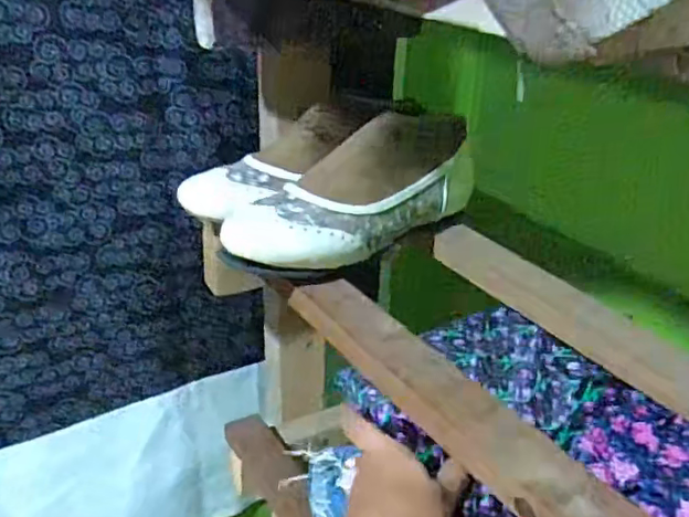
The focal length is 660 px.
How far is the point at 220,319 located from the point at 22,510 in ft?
0.910

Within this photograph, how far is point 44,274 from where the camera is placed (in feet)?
1.963

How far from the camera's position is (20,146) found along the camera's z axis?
54.4 centimetres

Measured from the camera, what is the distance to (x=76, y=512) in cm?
72.0

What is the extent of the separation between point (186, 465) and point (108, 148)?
41.0cm

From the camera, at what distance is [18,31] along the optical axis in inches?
19.94

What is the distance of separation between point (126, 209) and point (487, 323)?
1.140ft

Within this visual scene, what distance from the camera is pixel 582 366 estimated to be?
45.5 cm

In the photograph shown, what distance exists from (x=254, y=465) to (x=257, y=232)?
1.158 feet

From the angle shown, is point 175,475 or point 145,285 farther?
point 175,475

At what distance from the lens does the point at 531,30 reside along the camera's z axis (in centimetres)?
18.5

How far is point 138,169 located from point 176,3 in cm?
15.1

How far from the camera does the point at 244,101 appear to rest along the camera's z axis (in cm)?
61.3

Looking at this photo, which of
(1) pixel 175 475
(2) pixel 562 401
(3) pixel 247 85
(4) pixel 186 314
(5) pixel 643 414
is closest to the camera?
(5) pixel 643 414

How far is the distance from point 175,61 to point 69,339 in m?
0.284

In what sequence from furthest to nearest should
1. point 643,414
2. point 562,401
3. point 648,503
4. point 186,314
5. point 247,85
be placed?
point 186,314 → point 247,85 → point 562,401 → point 643,414 → point 648,503

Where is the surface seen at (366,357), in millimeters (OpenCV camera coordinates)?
(13, 61, 406)

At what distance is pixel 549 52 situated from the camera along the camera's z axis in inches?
7.44

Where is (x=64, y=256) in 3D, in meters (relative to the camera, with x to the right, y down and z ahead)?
(-0.257, -0.002, 0.604)

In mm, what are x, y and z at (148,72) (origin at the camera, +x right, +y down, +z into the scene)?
(-170, -162, 573)

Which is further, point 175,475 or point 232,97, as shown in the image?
point 175,475

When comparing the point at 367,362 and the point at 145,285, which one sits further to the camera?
the point at 145,285

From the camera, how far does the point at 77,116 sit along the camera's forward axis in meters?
0.561
